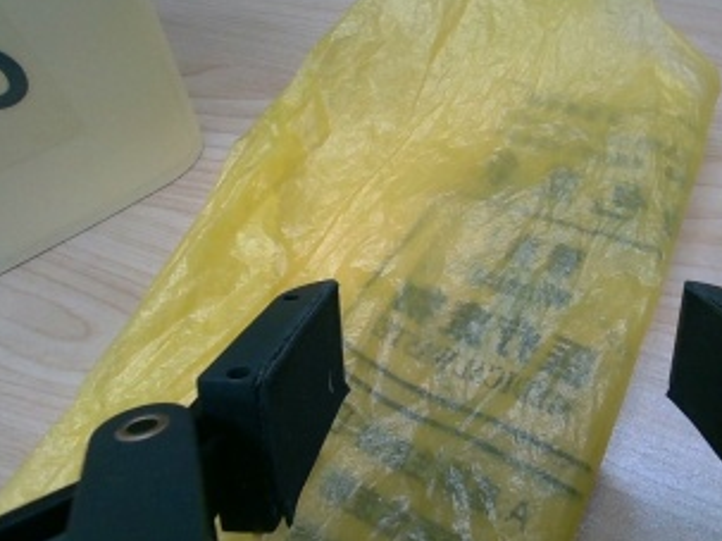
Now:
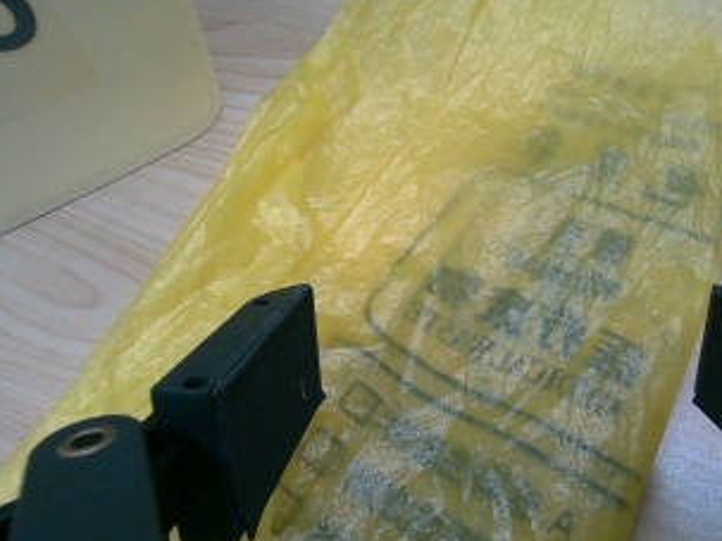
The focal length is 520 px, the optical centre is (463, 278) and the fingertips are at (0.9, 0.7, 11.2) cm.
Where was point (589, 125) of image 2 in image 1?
[542, 148]
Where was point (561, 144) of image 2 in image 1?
[515, 167]
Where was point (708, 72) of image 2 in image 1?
[650, 95]
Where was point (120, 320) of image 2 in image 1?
[110, 348]
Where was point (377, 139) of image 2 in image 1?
[347, 171]
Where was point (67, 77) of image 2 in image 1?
[57, 128]
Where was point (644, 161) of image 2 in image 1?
[592, 180]
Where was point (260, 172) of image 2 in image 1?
[237, 207]
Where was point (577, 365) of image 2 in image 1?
[531, 370]
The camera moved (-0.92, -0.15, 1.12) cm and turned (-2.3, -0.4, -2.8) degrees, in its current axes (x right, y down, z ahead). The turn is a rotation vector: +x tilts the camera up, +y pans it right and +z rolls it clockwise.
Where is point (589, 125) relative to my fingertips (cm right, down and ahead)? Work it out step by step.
In image 1: (542, 148)
Lens distortion: small
With the camera's turn undone = (542, 148) rotated by (2.3, 0.4, 2.8) degrees = (553, 130)
Disparity in x = 553 − 589 = -36 px
Pixels from centre = 553 − 463 = 90 px
Depth = (focal length × move right − pixels from centre × move ahead) / disparity = (520 × (-0.92) − 90 × 1.12) / (-36) = (-478.4 − 100.8) / (-36) = -579.2 / (-36) = 16.1 cm
Right of the camera = (x − centre x) × depth / focal length = (589 − 463) × 16.1 / 520 = 3.9 cm
Down from the camera = (y − centre y) × depth / focal length = (125 − 278) × 16.1 / 520 = -4.7 cm
From the fingertips = (right, down, depth) − fingertips = (3.9, -4.7, 16.1) − (0.9, 0.7, 11.2) = (3.0, -5.4, 4.9) cm
Between the fingers? no
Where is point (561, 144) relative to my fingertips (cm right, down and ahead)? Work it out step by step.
In image 1: (515, 167)
Lens distortion: small
With the camera's turn undone = (515, 167) rotated by (2.3, 0.4, 2.8) degrees = (525, 148)
Disparity in x = 525 − 561 = -36 px
Pixels from centre = 525 − 463 = 62 px
Depth = (focal length × move right − pixels from centre × move ahead) / disparity = (520 × (-0.92) − 62 × 1.12) / (-36) = (-478.4 − 69.44) / (-36) = -547.84 / (-36) = 15.2 cm
Right of the camera = (x − centre x) × depth / focal length = (561 − 463) × 15.2 / 520 = 2.9 cm
Down from the camera = (y − centre y) × depth / focal length = (144 − 278) × 15.2 / 520 = -3.9 cm
From the fingertips = (right, down, depth) − fingertips = (2.9, -3.9, 15.2) − (0.9, 0.7, 11.2) = (2.0, -4.6, 4.0) cm
Between the fingers? no
